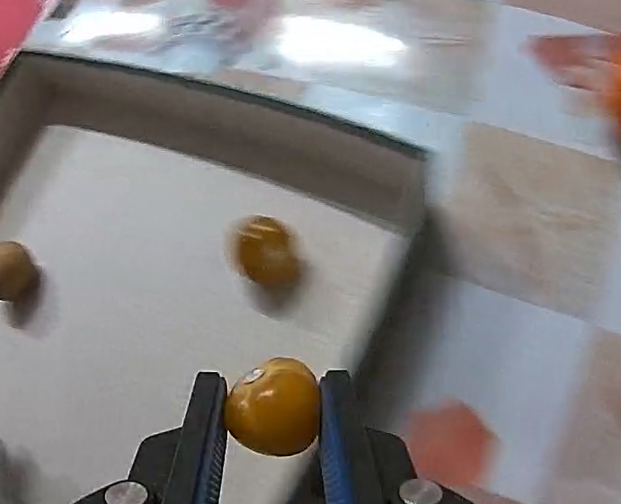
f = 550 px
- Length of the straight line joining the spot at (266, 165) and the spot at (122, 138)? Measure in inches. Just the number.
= 2.9
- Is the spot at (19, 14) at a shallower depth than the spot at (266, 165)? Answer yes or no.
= No.
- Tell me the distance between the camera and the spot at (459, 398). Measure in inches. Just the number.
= 6.9
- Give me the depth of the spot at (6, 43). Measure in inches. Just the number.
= 23.6
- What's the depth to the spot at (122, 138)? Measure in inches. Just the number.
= 9.5
